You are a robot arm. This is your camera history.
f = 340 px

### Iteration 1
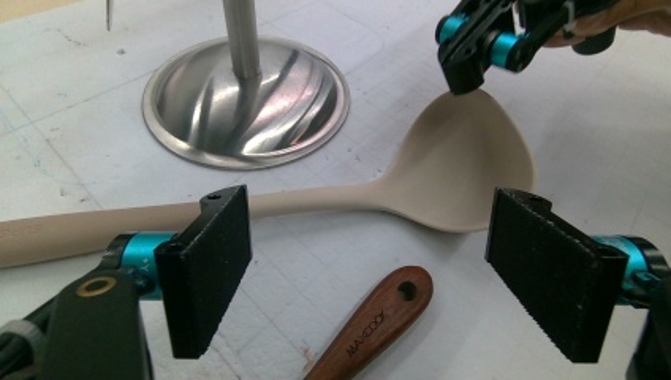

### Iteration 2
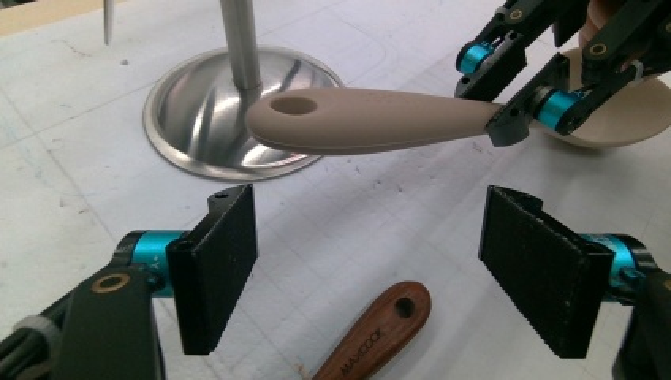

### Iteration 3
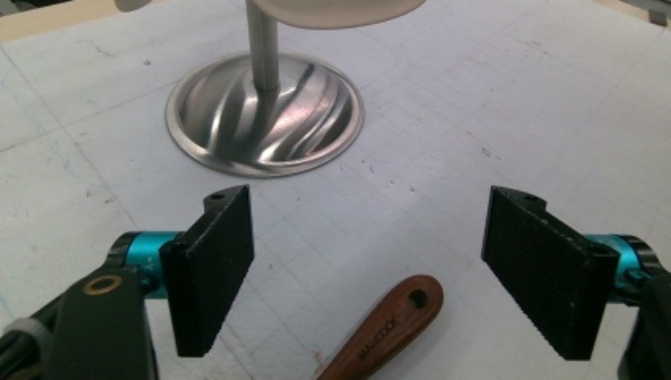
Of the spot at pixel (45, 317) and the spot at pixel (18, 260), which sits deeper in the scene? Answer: The spot at pixel (18, 260).
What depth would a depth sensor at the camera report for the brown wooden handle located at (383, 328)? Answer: 6 in.
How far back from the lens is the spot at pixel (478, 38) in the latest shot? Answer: 14 in.
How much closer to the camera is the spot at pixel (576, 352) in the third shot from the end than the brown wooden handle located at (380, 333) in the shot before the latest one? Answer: 3 in.
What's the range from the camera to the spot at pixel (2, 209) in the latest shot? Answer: 8 in.
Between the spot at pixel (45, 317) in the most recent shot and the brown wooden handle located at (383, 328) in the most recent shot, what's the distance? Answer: 5 in.
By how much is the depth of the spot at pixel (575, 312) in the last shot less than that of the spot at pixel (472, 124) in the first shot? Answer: 5 in.
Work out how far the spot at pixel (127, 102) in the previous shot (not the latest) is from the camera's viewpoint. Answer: 10 in.
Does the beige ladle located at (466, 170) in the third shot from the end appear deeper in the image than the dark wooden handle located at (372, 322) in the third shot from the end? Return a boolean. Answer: True
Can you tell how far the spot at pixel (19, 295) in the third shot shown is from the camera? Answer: 6 in.
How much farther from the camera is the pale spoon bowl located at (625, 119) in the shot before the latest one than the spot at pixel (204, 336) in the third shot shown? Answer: 6 in.
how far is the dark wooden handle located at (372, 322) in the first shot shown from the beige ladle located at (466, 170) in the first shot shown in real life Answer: 4 in.
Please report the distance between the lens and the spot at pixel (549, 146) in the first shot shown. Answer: 10 in.
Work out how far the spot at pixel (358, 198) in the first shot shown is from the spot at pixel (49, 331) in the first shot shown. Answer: 6 in.
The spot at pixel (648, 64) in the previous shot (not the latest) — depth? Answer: 5 in.
